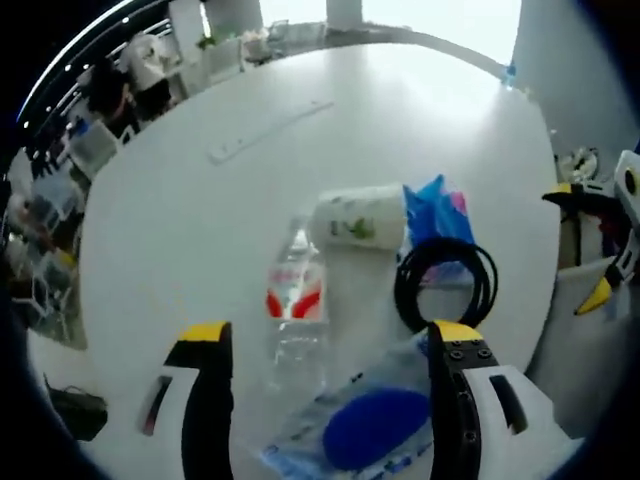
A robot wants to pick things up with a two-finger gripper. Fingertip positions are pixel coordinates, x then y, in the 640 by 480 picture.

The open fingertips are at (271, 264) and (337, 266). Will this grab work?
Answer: Yes

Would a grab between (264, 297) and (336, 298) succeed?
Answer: No

